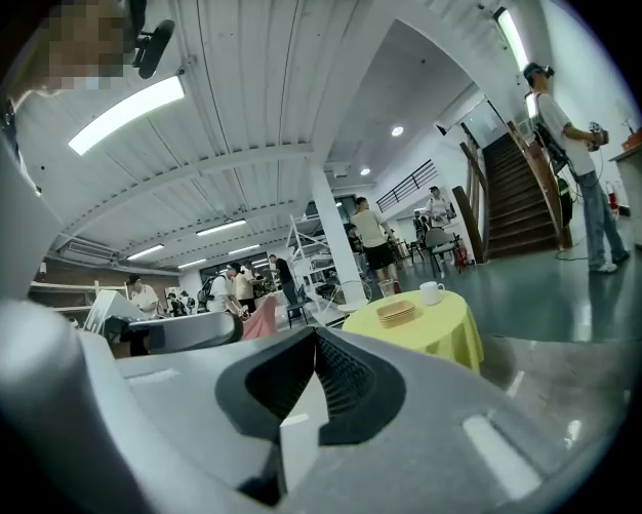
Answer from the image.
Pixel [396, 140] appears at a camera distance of 552 centimeters.
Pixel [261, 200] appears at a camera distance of 326 centimeters.
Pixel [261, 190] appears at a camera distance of 287 centimeters.
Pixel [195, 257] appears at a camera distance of 422 centimeters.
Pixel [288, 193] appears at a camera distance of 336 centimeters.
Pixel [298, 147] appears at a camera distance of 196 centimeters.
